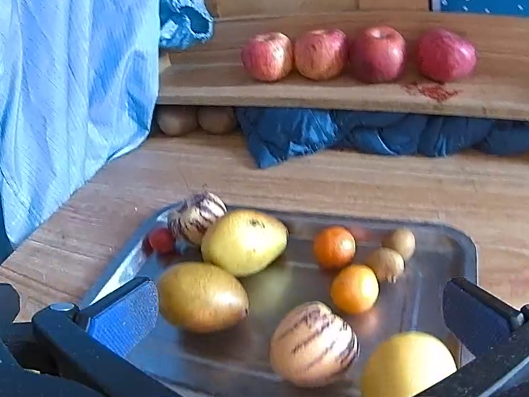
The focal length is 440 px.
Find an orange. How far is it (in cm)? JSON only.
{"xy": [355, 289], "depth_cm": 29.8}
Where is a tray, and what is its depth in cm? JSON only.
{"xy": [227, 363], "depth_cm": 28.4}
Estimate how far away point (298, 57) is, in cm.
50.0
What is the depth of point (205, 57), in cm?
61.0
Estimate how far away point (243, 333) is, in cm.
30.5
